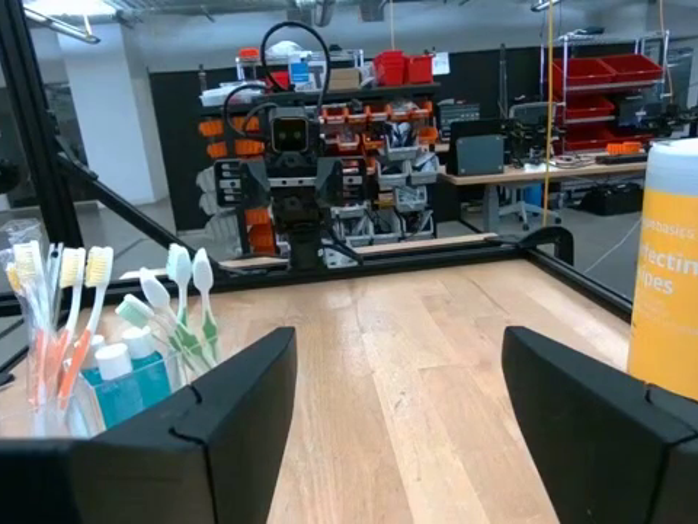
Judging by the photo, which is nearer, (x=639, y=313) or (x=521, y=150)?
(x=639, y=313)

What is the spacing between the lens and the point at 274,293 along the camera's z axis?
0.725 metres

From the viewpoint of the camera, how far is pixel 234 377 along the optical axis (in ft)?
0.252

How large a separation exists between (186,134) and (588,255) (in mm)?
3606

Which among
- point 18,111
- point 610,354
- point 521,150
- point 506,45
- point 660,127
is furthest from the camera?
point 506,45

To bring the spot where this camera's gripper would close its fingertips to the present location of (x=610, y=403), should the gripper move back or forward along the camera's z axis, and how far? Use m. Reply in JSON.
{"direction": "back", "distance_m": 0.043}

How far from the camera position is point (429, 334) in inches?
21.47

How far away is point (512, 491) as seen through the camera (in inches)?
12.06

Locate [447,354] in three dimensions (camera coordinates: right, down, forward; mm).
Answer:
(104, 98, 493)

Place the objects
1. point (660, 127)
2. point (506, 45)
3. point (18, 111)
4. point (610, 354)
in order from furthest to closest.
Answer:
point (506, 45) > point (660, 127) > point (18, 111) > point (610, 354)

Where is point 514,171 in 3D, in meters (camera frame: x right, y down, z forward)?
(0.834, -0.459, 2.347)

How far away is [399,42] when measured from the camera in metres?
4.932

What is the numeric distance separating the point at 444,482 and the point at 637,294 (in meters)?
0.202

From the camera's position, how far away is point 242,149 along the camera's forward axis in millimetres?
2594

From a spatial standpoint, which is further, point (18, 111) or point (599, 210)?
point (599, 210)

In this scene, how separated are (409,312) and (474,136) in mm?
1882

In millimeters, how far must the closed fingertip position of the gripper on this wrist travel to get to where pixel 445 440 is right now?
287

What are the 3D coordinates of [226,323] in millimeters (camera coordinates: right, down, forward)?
(-165, 83, 630)

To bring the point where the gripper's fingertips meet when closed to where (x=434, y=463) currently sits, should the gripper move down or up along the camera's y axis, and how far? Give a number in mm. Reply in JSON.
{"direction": "down", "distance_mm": 128}

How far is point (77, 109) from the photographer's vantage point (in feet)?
15.416

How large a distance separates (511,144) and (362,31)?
3.146m

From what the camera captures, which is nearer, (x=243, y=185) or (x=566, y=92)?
(x=243, y=185)

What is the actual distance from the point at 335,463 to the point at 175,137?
456.3cm

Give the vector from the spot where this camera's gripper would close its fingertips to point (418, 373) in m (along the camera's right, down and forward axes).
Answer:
(0.057, 0.092, 0.354)

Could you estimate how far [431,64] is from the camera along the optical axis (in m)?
2.262

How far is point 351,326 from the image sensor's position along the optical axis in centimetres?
58.3

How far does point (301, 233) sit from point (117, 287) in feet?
1.053
